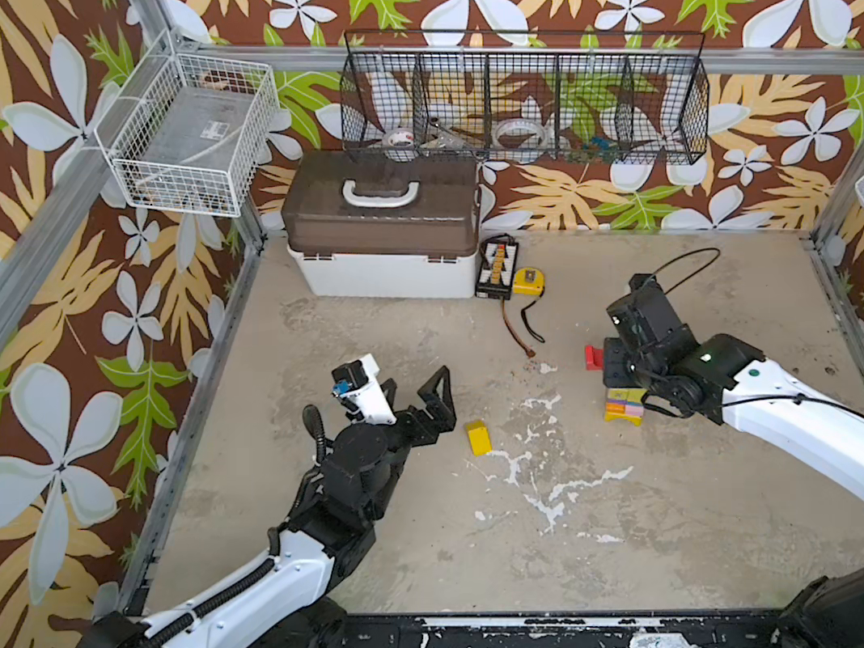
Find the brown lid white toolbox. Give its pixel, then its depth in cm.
(369, 226), 97.3 cm
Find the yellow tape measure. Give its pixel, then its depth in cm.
(528, 280), 112.9 cm
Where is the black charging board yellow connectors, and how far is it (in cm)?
(497, 264), 116.3 cm
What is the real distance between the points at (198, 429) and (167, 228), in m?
0.336
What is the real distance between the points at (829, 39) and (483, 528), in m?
0.930
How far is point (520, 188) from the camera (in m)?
1.188
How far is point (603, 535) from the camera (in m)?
0.855
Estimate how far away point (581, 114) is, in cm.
100.7
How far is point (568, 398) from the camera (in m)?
0.991
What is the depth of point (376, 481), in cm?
64.2
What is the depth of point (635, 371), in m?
0.707
